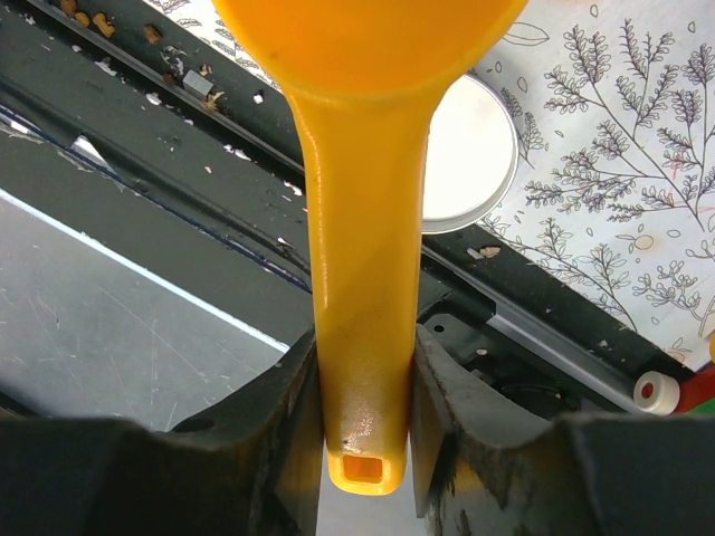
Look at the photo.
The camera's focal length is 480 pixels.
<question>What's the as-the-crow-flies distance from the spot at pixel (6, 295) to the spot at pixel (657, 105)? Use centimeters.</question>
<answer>It's about 44.5 cm.</answer>
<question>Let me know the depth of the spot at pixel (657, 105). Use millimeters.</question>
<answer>About 203 mm.</answer>
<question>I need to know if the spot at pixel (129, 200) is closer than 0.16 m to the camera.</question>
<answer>no</answer>
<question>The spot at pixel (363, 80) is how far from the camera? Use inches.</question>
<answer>The camera is 3.0 in from the spot at pixel (363, 80).</answer>
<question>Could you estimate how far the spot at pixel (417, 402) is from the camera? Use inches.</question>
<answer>Its depth is about 4.2 in.</answer>
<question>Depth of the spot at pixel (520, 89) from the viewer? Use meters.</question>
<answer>0.210 m.</answer>
